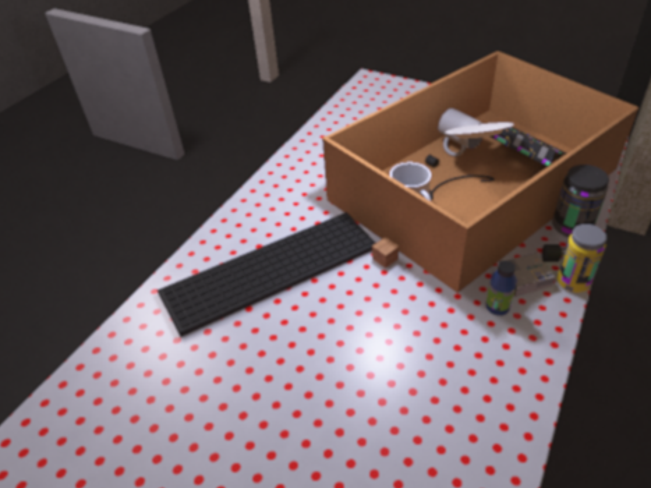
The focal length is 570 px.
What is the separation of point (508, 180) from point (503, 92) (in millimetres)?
310

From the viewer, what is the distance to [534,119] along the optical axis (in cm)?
148.3

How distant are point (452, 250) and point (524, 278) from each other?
0.163m

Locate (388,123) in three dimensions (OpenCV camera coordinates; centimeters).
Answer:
(14.7, -28.1, 133.0)

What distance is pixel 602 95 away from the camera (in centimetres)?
129.8

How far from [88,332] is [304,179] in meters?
1.101

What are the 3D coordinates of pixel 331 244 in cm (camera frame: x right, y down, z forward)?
(1.3, 0.2, 120.5)

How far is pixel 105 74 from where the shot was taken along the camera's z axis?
2.638 metres

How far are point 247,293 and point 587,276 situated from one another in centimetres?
65.1

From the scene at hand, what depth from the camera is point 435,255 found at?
1104mm

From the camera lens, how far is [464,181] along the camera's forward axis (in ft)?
4.458

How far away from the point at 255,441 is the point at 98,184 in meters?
2.071

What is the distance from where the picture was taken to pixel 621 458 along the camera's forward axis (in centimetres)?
156.8

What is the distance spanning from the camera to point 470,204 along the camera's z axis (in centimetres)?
129.7

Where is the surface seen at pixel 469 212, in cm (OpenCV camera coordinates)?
(32.6, -7.1, 127.6)

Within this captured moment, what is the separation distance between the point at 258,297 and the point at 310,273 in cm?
11.3

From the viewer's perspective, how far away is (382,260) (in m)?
1.159

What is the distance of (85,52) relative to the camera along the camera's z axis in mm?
2605
